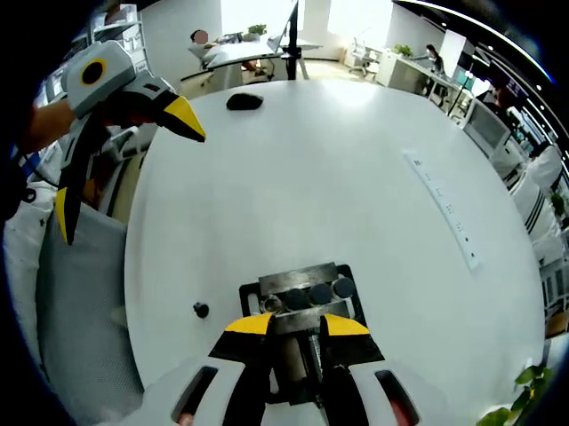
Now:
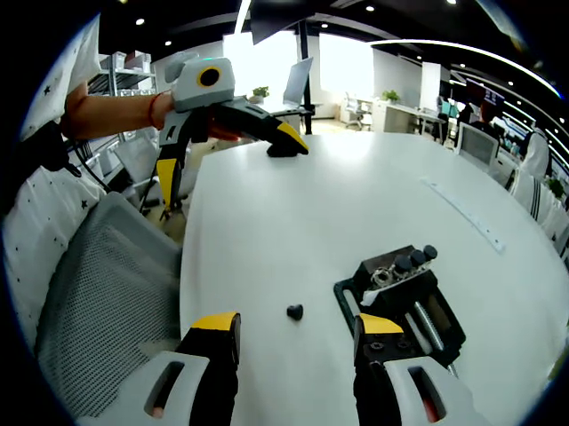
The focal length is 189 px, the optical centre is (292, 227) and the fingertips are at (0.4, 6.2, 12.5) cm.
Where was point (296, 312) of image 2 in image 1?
[200, 311]
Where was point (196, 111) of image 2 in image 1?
[95, 110]
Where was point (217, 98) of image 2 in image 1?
[112, 87]
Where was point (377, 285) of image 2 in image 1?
[266, 310]
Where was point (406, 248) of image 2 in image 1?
[324, 267]
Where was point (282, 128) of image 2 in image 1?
[171, 109]
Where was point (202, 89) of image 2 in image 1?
[89, 88]
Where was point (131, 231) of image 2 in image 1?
[84, 225]
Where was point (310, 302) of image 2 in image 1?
[216, 301]
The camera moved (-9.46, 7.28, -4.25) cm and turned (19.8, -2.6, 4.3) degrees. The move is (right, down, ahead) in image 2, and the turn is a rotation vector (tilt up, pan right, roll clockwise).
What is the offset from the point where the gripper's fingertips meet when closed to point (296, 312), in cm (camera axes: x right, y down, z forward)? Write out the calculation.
In image 1: (200, 311)
Lens distortion: too large to triangulate
Depth ≈ 18.8 cm
Right of the camera ≈ 0.4 cm
Down from the camera ≈ 9.1 cm
From the fingertips = (right, down, depth) - fingertips = (0.4, 9.1, 18.8) - (0.4, 6.2, 12.5) = (0.0, 2.9, 6.3) cm
Between the fingers? no
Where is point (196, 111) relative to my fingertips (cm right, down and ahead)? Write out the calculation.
In image 1: (95, 110)
Lens distortion: too large to triangulate
Depth ≈ 16.6 cm
Right of the camera ≈ -11.1 cm
Down from the camera ≈ -13.4 cm
From the fingertips = (right, down, depth) - fingertips = (-11.1, -13.4, 16.6) - (0.4, 6.2, 12.5) = (-11.5, -19.6, 4.1) cm
Between the fingers? no
